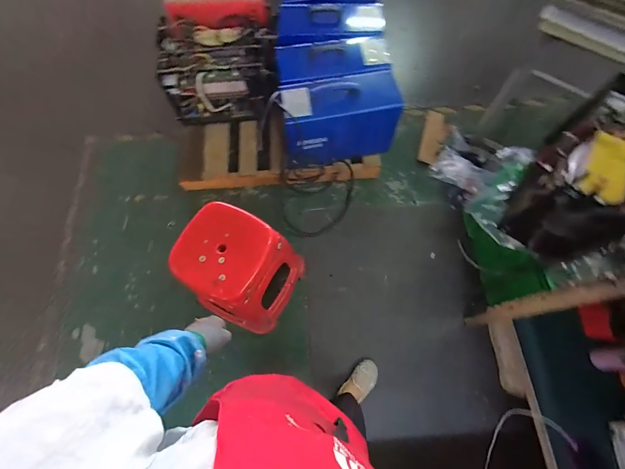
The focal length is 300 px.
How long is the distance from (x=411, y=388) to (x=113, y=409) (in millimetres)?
1377

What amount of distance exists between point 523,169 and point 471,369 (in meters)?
0.840

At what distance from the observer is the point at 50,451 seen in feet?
0.531

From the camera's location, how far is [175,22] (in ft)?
4.559

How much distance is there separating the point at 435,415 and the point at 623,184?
3.523ft

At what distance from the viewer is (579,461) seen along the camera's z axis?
83.1cm

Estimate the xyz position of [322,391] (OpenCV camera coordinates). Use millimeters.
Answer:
(41, 660, 1243)

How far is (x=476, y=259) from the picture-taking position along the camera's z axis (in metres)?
1.341

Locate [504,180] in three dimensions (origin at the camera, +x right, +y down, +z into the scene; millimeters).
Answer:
(764, -216, 1179)

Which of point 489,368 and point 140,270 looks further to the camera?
point 140,270

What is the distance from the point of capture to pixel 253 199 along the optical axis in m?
1.539

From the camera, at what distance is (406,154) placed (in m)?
1.757

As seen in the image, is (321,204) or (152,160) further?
(152,160)

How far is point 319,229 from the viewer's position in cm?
145.3

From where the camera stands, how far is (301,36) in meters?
1.417

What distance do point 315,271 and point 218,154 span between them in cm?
75.7

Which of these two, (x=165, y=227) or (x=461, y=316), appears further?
(x=165, y=227)

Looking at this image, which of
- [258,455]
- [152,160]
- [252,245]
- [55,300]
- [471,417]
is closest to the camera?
[258,455]

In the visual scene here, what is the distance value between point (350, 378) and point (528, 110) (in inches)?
64.33

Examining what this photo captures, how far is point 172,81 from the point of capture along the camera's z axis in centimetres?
134.7

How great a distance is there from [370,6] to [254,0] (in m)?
0.577

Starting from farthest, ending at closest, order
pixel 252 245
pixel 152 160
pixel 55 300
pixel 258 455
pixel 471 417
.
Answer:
pixel 152 160 > pixel 55 300 > pixel 471 417 > pixel 252 245 > pixel 258 455

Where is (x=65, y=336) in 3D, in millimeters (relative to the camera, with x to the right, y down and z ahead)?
(-1126, 466, 1348)
